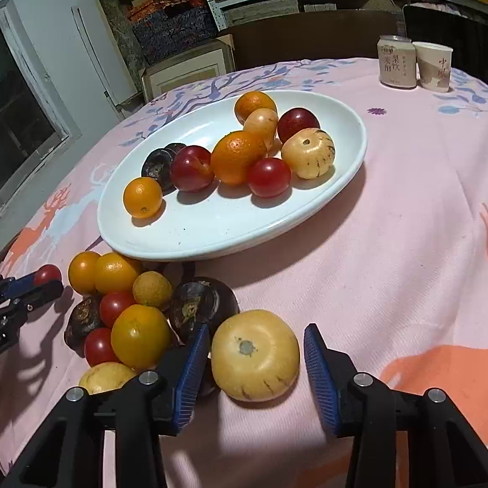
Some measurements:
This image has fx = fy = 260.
> To avoid crossing, the arm entering from the image's right edge should take which object, the pale yellow round fruit at pixel (x=255, y=355) or the tomato at pixel (x=48, y=274)?
The pale yellow round fruit
> Slicing the image top to bottom at a point between the tomato at pixel (x=48, y=274) and the pale yellow round fruit at pixel (x=255, y=355), would the tomato at pixel (x=48, y=274) be in the right or left half?
Left
> In 'the tomato at pixel (x=48, y=274) is ___ the camera than the pale yellow round fruit at pixel (x=255, y=355)', which phrase, farther from or closer to, would make the sentence wrong?
Closer to
